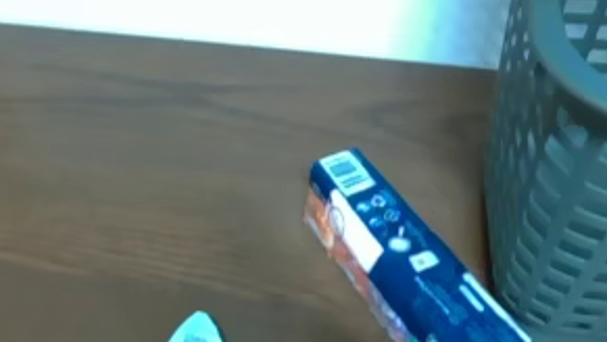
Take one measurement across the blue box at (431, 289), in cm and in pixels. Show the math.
Actual span ~ 7.8 cm
Endpoints: (385, 326), (462, 266)
Apparent span = sqrt((462 - 385)**2 + (326 - 266)**2) = 98 px
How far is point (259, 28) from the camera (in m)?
0.781
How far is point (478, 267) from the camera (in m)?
0.603
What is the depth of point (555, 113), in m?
0.386
